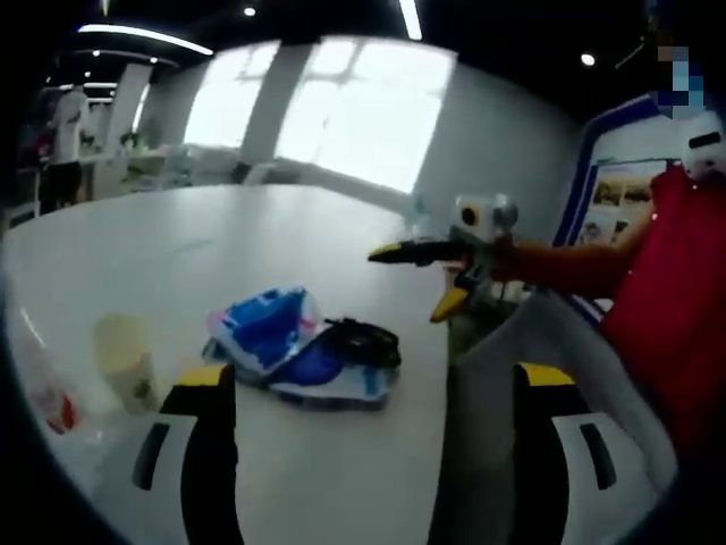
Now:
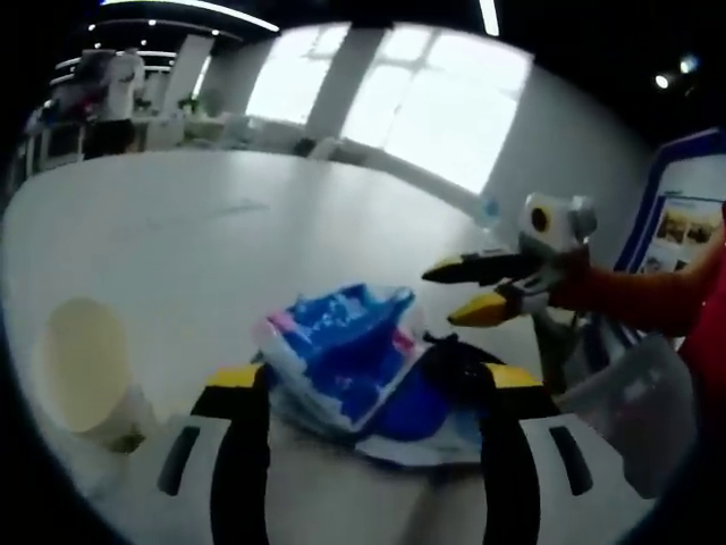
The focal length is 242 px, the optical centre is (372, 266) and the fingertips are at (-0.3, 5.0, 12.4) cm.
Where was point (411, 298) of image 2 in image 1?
[304, 292]
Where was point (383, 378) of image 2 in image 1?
[289, 345]
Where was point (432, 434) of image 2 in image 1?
[330, 381]
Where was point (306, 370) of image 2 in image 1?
[235, 337]
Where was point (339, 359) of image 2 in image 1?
[255, 331]
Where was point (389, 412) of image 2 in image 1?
[295, 367]
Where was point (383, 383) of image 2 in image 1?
[289, 348]
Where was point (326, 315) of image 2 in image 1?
[248, 307]
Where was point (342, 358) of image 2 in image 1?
[257, 331]
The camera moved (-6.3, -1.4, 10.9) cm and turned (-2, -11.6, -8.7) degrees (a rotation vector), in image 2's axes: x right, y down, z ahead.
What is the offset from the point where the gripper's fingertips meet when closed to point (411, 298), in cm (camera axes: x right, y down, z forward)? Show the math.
In image 1: (304, 292)
Lens distortion: small
Without the rotation = (304, 292) rotated by (2, 11.6, 8.7) degrees = (352, 276)
Shift in x = 352 - 411 = -59 px
Pixels from centre = 352 - 372 = -20 px
Depth = (focal length × move right - pixels from centre × move ahead) / shift = (242 × (-6.3) - (-20) × 10.9) / (-59) = (-1524.6 - (-218)) / (-59) = -1306.6 / (-59) = 22.1 cm
Right of the camera = (x - centre x) × depth / focal length = (411 - 372) × 22.1 / 242 = 3.6 cm
Down from the camera = (y - centre y) × depth / focal length = (298 - 266) × 22.1 / 242 = 2.9 cm
Offset = (right, down, depth) - fingertips = (3.6, 2.9, 22.1) - (-0.3, 5.0, 12.4) = (3.9, -2.1, 9.7) cm
Between the fingers? no
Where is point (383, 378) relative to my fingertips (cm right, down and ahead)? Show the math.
In image 1: (289, 345)
Lens distortion: small
Without the rotation = (289, 345) rotated by (2, 11.6, 8.7) degrees = (332, 323)
Shift in y = 323 - 378 = -55 px
Pixels from centre = 323 - 266 = 57 px
Depth = (focal length × move down - pixels from centre × move ahead) / shift = (242 × (-1.4) - 57 × 10.9) / (-55) = (-338.8 - 621.3) / (-55) = -960.1 / (-55) = 17.5 cm
Right of the camera ≈ 0.9 cm
Down from the camera ≈ 8.8 cm
Offset = (right, down, depth) - fingertips = (0.9, 8.8, 17.5) - (-0.3, 5.0, 12.4) = (1.2, 3.8, 5.1) cm
Between the fingers? no
